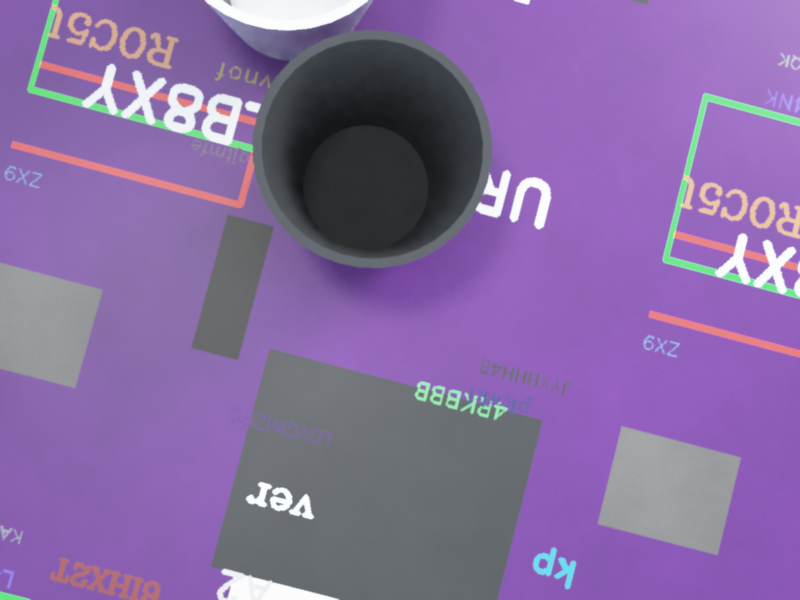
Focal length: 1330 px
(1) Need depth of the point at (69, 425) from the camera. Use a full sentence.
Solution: The estimated depth of the point at (69, 425) from the camera is 49.7 centimeters.
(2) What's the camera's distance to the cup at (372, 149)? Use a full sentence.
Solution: Along the camera's viewing axis, the cup at (372, 149) is 50.5 centimeters out.
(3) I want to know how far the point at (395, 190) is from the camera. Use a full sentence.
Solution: The point at (395, 190) appears at a camera distance of 50.5 centimeters.
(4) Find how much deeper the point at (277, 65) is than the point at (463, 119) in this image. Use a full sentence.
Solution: The point at (277, 65) is more remote from the camera than the point at (463, 119) by 7.0 centimeters.
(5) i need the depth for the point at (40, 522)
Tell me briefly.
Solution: The depth at the point at (40, 522) is 49.4 centimeters.
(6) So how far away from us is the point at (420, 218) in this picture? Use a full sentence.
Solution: From the look of it, the point at (420, 218) is 50.3 centimeters from the camera.
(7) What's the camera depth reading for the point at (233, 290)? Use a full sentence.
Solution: The point at (233, 290) lies at roughly 50.3 centimeters from the camera.
